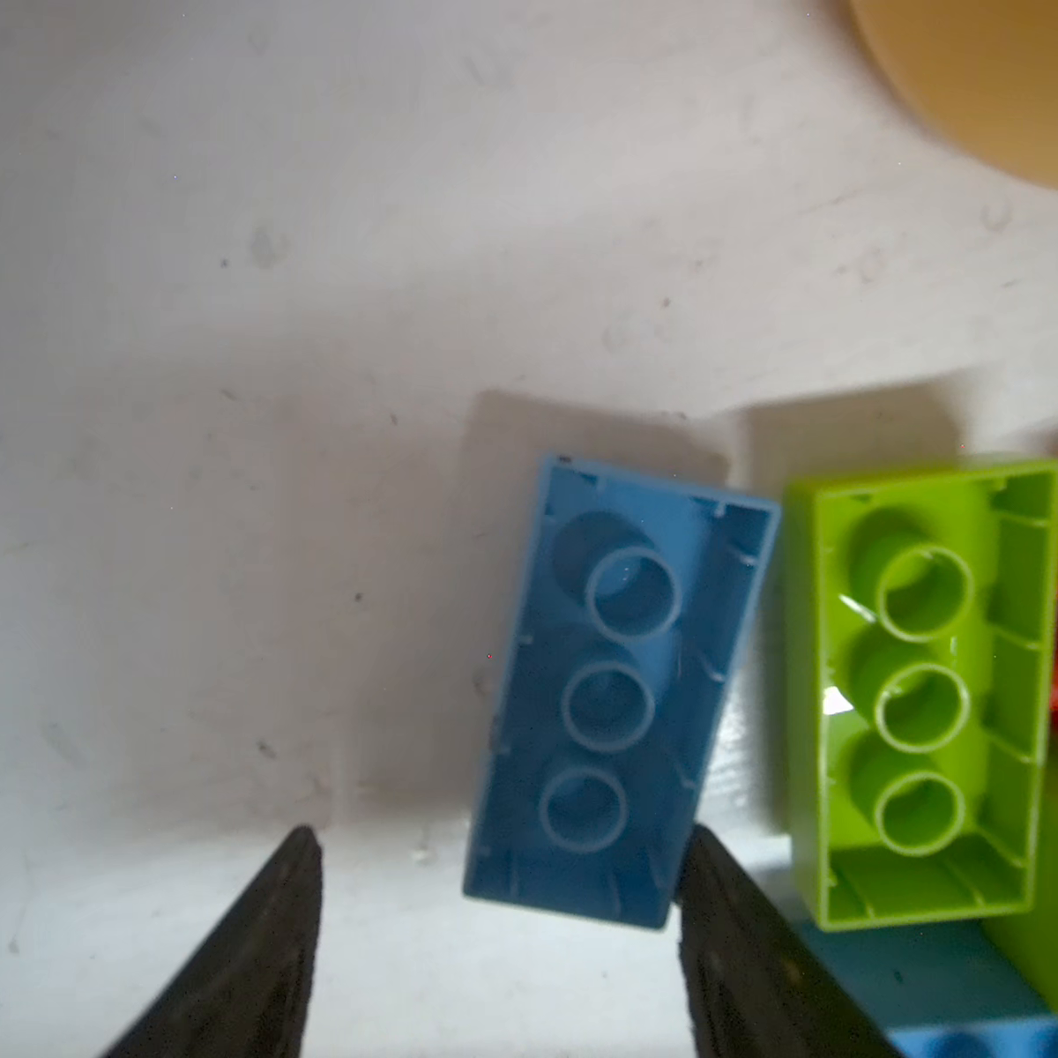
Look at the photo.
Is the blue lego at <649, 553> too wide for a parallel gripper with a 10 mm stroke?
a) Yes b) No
a
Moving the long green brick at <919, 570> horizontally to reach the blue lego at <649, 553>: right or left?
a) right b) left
b
